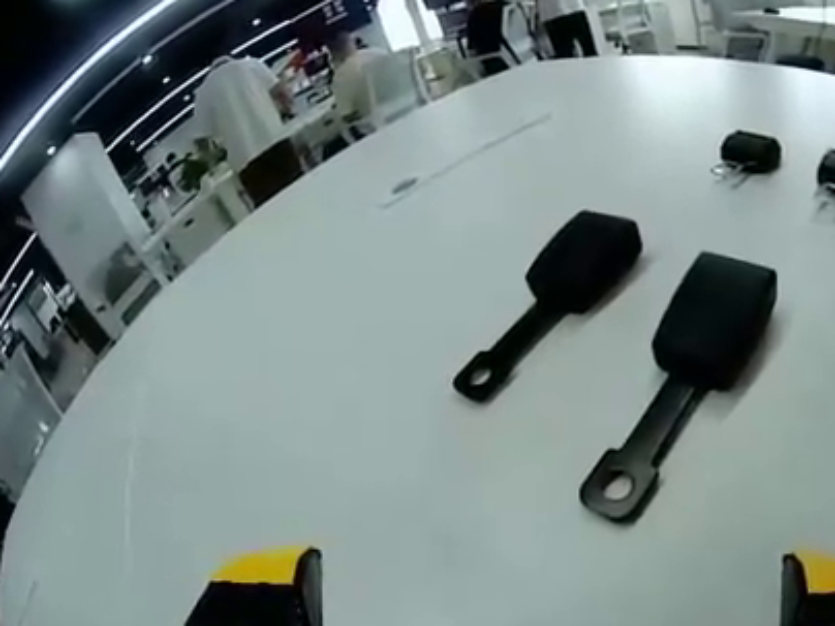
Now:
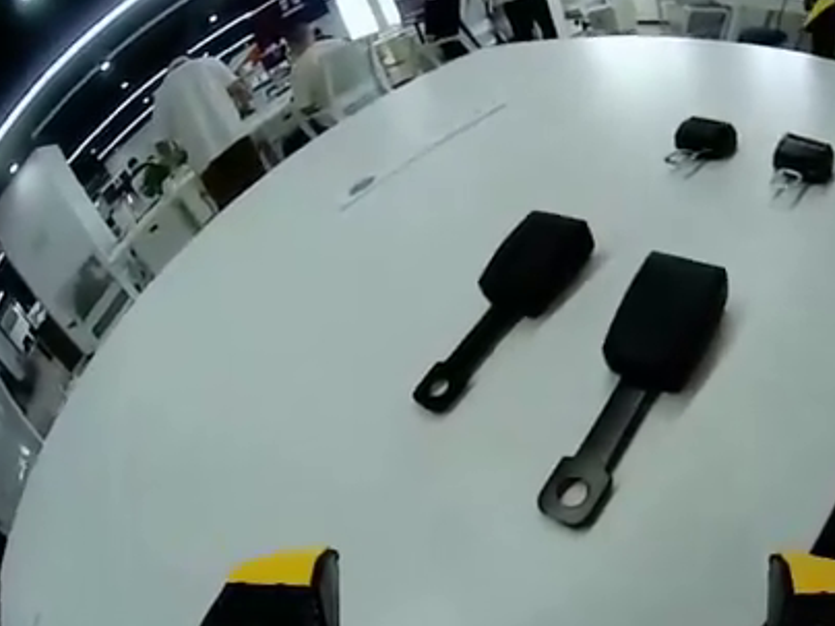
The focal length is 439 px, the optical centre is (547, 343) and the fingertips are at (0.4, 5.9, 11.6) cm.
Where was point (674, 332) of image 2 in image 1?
[725, 331]
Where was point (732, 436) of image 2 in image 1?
[781, 436]
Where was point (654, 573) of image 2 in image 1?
[698, 571]
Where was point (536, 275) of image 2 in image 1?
[583, 273]
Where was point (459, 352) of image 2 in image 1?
[503, 342]
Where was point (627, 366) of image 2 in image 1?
[676, 363]
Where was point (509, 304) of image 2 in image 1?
[555, 300]
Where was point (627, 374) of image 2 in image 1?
[675, 371]
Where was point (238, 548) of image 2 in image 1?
[249, 534]
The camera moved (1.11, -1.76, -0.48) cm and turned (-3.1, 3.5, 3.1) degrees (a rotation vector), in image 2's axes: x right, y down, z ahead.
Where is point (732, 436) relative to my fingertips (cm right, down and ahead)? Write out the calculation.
Same point in image 1: (781, 436)
Lens distortion: significant, but it mostly cancels in the depth
With the camera's turn undone = (781, 436) rotated by (3.1, -3.5, -3.1) degrees = (750, 398)
Disparity in y = 398 - 436 = -38 px
Pixels from centre = 398 - 343 = 55 px
Depth = (focal length × move down - pixels from centre × move ahead) / disparity = (439 × (-1.76) - 55 × (-0.48)) / (-38) = (-772.64 - (-26.4)) / (-38) = -746.24 / (-38) = 19.6 cm
Right of the camera ≈ 9.0 cm
Down from the camera ≈ 4.6 cm
From the fingertips = (right, down, depth) - fingertips = (9.0, 4.6, 19.6) - (0.4, 5.9, 11.6) = (8.6, -1.3, 8.0) cm
Between the fingers? no
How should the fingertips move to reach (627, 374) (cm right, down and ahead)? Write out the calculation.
Same point in image 1: (675, 371)
Lens distortion: small
With the camera's turn undone = (675, 371) rotated by (3.1, -3.5, -3.1) degrees = (647, 341)
Disparity in y = 341 - 374 = -33 px
Pixels from centre = 341 - 343 = -2 px
Depth = (focal length × move down - pixels from centre × move ahead) / disparity = (439 × (-1.76) - (-2) × (-0.48)) / (-33) = (-772.64 - 0.96) / (-33) = -773.6 / (-33) = 23.4 cm
Right of the camera = (x - centre x) × depth / focal length = (627 - 547) × 23.4 / 439 = 4.3 cm
Down from the camera = (y - centre y) × depth / focal length = (374 - 343) × 23.4 / 439 = 1.7 cm
From the fingertips = (right, down, depth) - fingertips = (4.3, 1.7, 23.4) - (0.4, 5.9, 11.6) = (3.9, -4.2, 11.8) cm
Between the fingers? no
